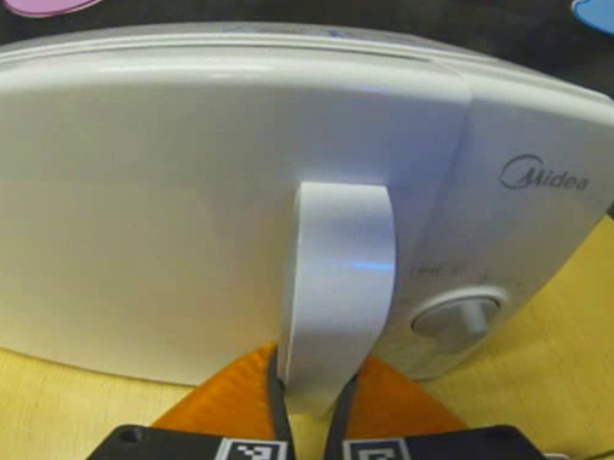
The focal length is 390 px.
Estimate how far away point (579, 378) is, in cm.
23.9
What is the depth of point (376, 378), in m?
0.12
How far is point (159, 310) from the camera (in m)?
0.14
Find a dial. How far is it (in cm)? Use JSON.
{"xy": [460, 315], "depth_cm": 14.3}
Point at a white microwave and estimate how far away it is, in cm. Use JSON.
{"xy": [167, 173], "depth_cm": 9.8}
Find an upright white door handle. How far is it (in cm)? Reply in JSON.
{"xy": [337, 270], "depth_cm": 8.7}
